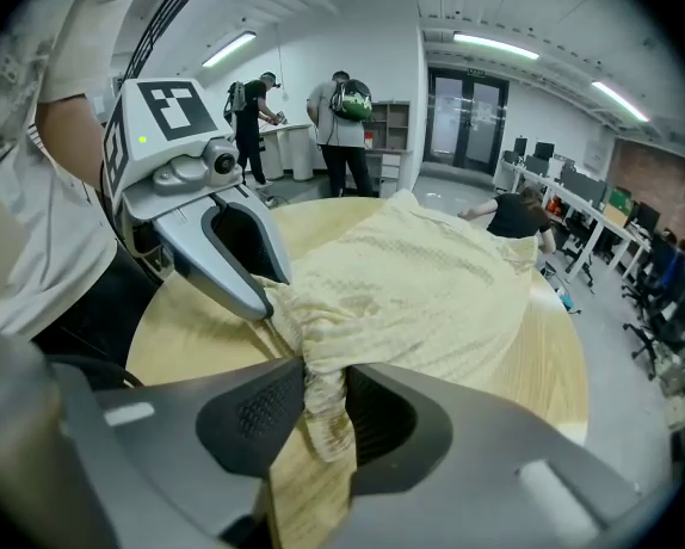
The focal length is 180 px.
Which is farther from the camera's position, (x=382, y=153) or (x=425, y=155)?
(x=425, y=155)

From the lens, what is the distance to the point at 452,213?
2.232 meters

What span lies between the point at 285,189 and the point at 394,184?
1384 mm

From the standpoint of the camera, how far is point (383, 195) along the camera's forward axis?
7.108 feet

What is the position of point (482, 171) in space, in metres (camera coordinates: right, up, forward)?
(3.512, 2.503, 3.525)

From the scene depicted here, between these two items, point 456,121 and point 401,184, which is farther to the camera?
point 456,121

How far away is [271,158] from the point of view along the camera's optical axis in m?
2.481

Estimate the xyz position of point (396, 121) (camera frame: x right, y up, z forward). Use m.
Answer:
(0.697, 1.859, 1.777)

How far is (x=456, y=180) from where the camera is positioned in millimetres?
3637

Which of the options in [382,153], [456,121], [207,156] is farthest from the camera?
[456,121]

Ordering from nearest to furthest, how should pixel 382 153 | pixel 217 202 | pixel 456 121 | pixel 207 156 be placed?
pixel 207 156 < pixel 217 202 < pixel 382 153 < pixel 456 121

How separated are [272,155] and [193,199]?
3.161m

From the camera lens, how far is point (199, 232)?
3.95 inches

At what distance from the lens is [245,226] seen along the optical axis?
150 millimetres

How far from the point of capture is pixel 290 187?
218.8 centimetres

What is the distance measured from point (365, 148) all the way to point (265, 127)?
1581 mm

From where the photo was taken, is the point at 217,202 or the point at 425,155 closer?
the point at 217,202

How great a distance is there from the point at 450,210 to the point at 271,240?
279.2 centimetres

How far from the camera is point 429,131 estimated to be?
3.547 metres

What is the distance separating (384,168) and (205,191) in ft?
7.454

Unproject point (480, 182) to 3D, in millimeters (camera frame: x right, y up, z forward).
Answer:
(3407, 2218, 3586)

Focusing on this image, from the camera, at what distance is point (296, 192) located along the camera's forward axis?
6.610 ft

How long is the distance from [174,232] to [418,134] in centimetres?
312.9
